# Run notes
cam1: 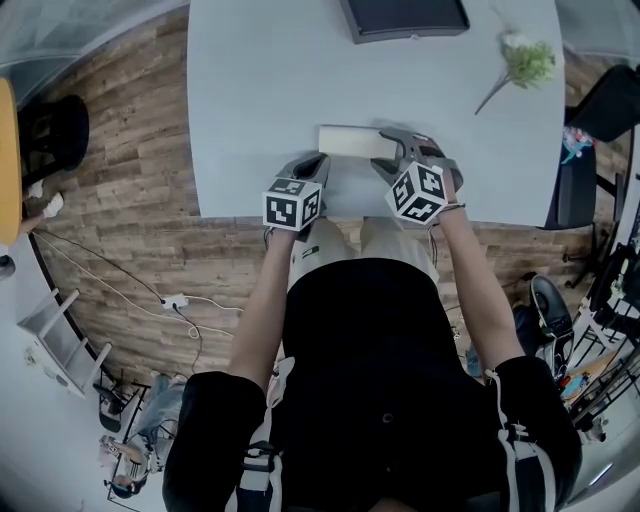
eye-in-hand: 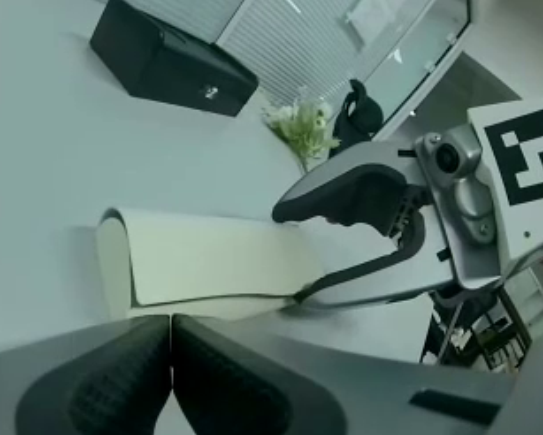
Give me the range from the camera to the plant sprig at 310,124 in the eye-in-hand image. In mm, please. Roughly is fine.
614 millimetres
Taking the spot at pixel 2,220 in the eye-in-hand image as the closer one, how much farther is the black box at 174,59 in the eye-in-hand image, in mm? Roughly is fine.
171 millimetres
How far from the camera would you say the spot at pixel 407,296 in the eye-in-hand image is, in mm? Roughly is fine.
168 millimetres
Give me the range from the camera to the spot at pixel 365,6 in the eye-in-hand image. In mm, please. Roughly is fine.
1212 millimetres
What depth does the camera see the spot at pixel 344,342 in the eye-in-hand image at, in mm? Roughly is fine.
248 millimetres
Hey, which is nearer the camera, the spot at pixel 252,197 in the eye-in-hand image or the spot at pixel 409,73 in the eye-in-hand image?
The spot at pixel 252,197 in the eye-in-hand image
